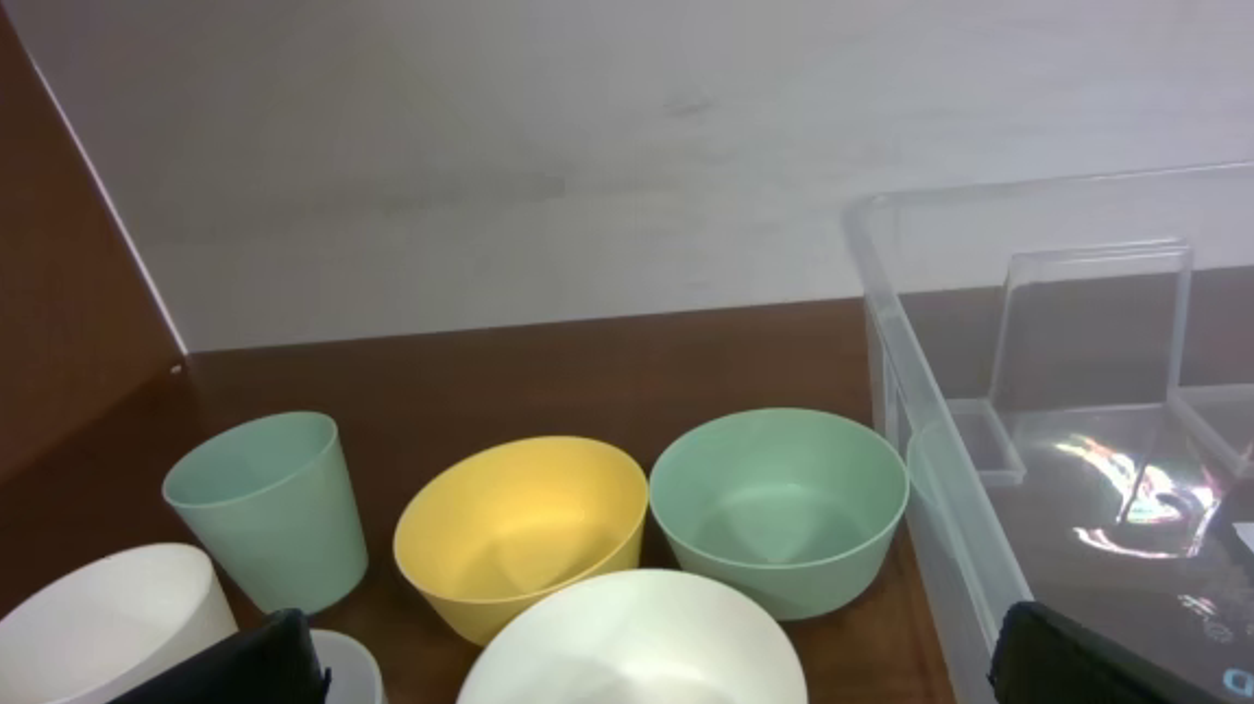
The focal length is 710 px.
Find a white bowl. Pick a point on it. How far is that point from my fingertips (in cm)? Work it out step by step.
Where the fingertips would meet: at (659, 644), depth: about 9.5 cm
White bowl: at (635, 687), depth: about 28.4 cm
Forward = object depth - fingertip depth = 28.4 - 9.5 = 18.9 cm
Right of the fingertips: about -1.1 cm
Down from the fingertips: about 8.4 cm
Straight-line distance = sqrt(forward^2 + right^2 + down^2) = sqrt(18.9^2 + (-1.1)^2 + 8.4^2) = 20.7 cm
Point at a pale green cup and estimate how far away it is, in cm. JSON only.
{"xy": [278, 508], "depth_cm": 31.0}
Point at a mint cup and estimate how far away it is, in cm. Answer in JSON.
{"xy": [781, 480], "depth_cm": 38.7}
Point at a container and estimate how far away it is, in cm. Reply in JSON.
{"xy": [1115, 317], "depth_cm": 39.6}
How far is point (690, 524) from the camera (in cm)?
36.7
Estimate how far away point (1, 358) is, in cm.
53.3
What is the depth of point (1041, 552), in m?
0.327
